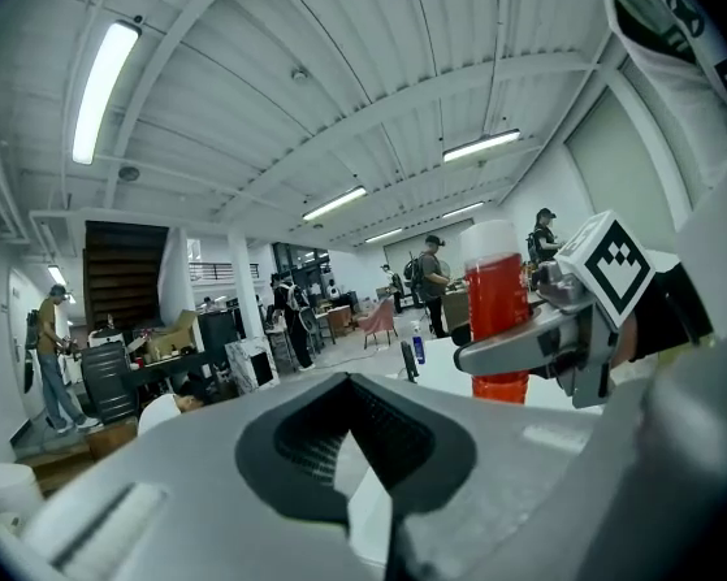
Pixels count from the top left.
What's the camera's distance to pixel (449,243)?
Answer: Around 5.00 meters.
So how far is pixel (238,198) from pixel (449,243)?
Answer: Around 4.89 meters.
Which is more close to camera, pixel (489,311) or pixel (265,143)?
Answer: Pixel (489,311).
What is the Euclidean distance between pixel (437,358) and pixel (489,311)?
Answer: Around 1.19 meters.
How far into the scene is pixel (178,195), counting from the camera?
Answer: Around 1.74 meters.
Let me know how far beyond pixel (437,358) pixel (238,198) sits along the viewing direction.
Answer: Around 1.04 meters.
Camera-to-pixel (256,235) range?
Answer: Around 3.29 meters.
